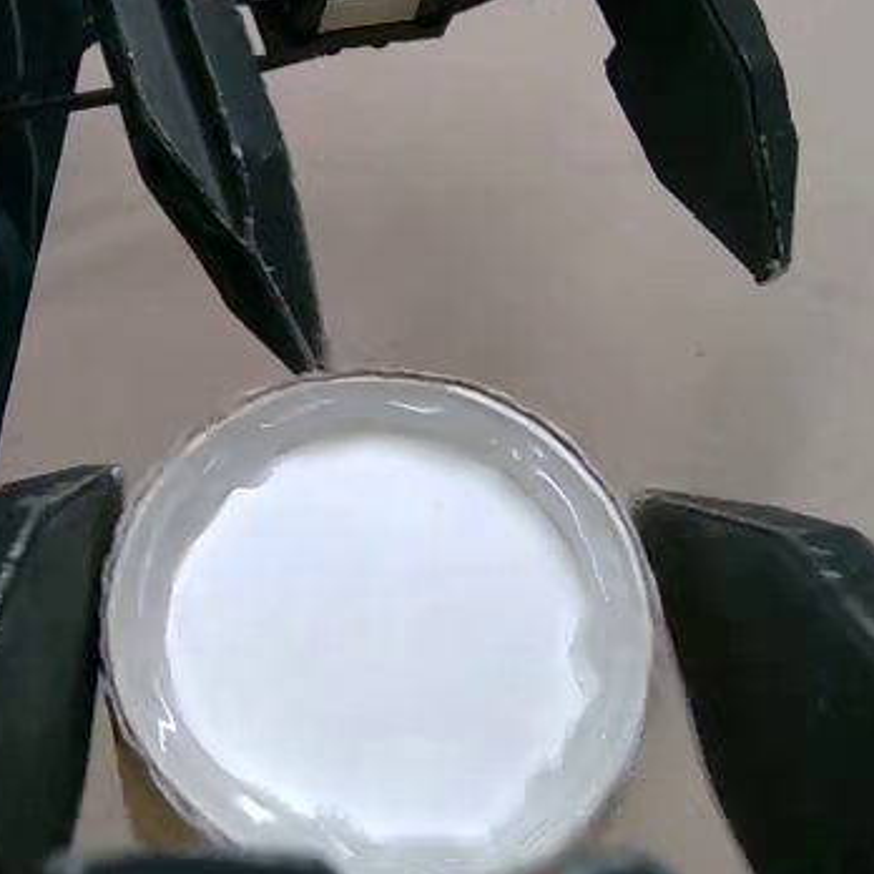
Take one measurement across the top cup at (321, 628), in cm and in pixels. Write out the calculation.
Real span ≈ 4.9 cm
Edge pixels: (106, 605), (651, 665)
Span in the image = √((651 − 106)² + (665 − 605)²) = 548 px
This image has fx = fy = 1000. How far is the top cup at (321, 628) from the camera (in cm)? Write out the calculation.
Depth = focal length × real span ÷ span in the image = 1000 × 4.9 ÷ 548 = 8.9 cm
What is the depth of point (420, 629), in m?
0.092
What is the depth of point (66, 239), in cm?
35.3
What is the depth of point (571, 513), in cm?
9.5
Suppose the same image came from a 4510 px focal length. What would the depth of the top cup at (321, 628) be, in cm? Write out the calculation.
Depth = focal length × real span ÷ span in the image = 4510 × 4.9 ÷ 548 = 40.3 cm
